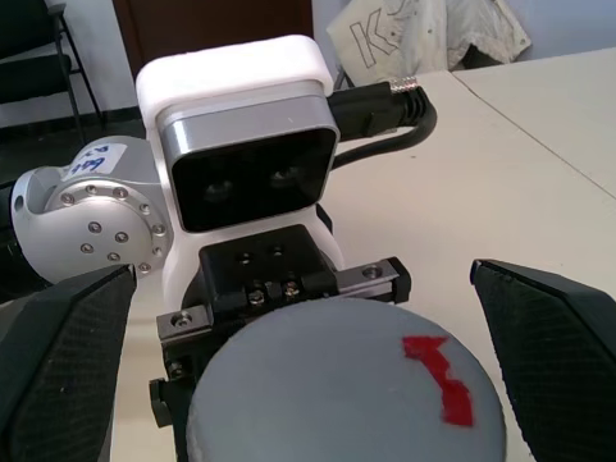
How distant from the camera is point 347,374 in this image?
82mm

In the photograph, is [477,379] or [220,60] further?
[220,60]

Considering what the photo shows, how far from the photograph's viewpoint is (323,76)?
0.126 meters

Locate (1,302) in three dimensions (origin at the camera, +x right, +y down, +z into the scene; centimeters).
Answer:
(-15.6, 3.7, 24.6)

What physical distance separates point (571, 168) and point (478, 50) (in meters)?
0.738

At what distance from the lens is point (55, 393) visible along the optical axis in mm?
62

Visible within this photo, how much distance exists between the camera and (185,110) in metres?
0.118

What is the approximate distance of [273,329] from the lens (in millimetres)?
91

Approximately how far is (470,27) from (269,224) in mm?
1108

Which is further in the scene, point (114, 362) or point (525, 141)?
point (525, 141)

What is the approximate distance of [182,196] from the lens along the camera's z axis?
0.421 ft

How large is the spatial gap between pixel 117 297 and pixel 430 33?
120.8 centimetres

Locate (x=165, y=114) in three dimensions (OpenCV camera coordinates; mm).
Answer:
(-34, -28, 119)

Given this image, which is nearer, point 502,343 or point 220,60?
point 502,343

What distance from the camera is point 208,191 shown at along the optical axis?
12.9 cm

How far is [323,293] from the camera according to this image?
145 mm

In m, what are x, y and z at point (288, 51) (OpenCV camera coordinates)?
(-0.005, -0.044, 0.124)

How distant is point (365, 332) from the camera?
0.291 feet

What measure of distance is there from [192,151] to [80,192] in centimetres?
11.7

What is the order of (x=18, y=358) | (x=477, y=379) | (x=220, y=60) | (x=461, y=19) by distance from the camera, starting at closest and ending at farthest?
(x=18, y=358) < (x=477, y=379) < (x=220, y=60) < (x=461, y=19)

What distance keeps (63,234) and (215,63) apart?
133 millimetres

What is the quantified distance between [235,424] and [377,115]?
0.330 feet

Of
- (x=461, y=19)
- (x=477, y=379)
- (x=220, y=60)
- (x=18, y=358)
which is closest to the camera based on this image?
(x=18, y=358)
